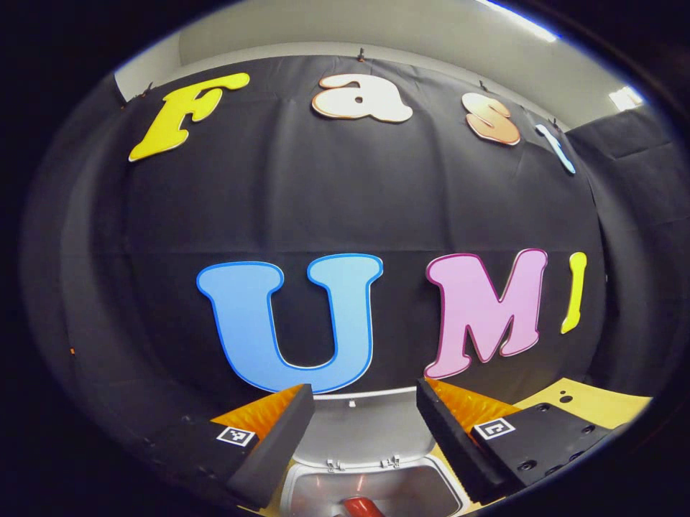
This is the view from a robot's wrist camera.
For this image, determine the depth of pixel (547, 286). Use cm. around 42.8 cm
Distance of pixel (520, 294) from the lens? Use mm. around 410 mm
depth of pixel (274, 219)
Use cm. around 37.5 cm
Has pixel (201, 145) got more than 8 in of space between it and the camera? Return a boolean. true
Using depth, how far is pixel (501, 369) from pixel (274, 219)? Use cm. around 64.9 cm
